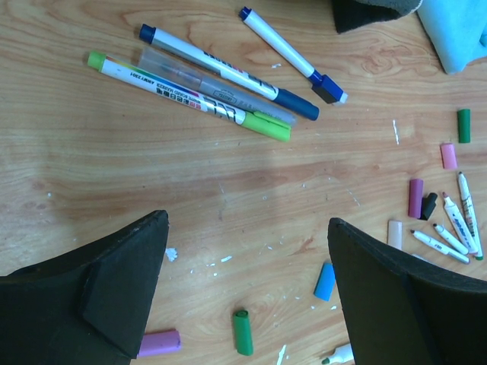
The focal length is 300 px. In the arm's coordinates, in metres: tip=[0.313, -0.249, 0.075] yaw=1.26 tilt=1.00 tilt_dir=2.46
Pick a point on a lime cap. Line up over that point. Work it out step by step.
Lime cap: pixel (257, 122)
Spot straight below the gripper: (201, 213)
Gap right in the image ≈ 0.036 m
Gap up in the image ≈ 0.065 m
Image right, in the arm's axes = (cos(yaw), sin(yaw)) = (cos(1.26), sin(1.26)) = (0.306, 0.952)
Image up, in the arm's axes = (-sin(yaw), cos(yaw)) = (-0.952, 0.306)
Move = gap right × image right + gap up × image up = 0.036 × (0.306, 0.952) + 0.065 × (-0.952, 0.306) = (-0.051, 0.054) m
Goal = tip + move = (0.313, -0.249) + (-0.051, 0.054) = (0.262, -0.195) m
Length of the move = √((-0.051)² + 0.054²) = 0.074 m
Lined up before the move (within 0.02 m)? 0.074 ≥ 0.02, so no
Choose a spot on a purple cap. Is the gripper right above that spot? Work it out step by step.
Purple cap: pixel (416, 184)
Spot straight below the gripper: (201, 213)
Gap right in the image ≈ 0.236 m
Gap up in the image ≈ 0.027 m
Image right, in the arm's axes = (cos(yaw), sin(yaw)) = (cos(1.26), sin(1.26)) = (0.306, 0.952)
Image up, in the arm's axes = (-sin(yaw), cos(yaw)) = (-0.952, 0.306)
Move = gap right × image right + gap up × image up = 0.236 × (0.306, 0.952) + 0.027 × (-0.952, 0.306) = (0.047, 0.233) m
Goal = tip + move = (0.313, -0.249) + (0.047, 0.233) = (0.360, -0.016) m
Length of the move = √(0.047² + 0.233²) = 0.238 m
Lined up (within 0.02 m)? 0.238 ≥ 0.02, so no
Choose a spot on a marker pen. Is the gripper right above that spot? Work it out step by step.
Marker pen: pixel (452, 211)
Spot straight below the gripper: (201, 213)
Gap right in the image ≈ 0.314 m
Gap up in the image ≈ -0.002 m
Image right, in the arm's axes = (cos(yaw), sin(yaw)) = (cos(1.26), sin(1.26)) = (0.306, 0.952)
Image up, in the arm's axes = (-sin(yaw), cos(yaw)) = (-0.952, 0.306)
Move = gap right × image right + gap up × image up = 0.314 × (0.306, 0.952) + (-0.002) × (-0.952, 0.306) = (0.098, 0.298) m
Goal = tip + move = (0.313, -0.249) + (0.098, 0.298) = (0.411, 0.049) m
Length of the move = √(0.098² + 0.298²) = 0.314 m
Lined up (within 0.02 m)? 0.314 ≥ 0.02, so no
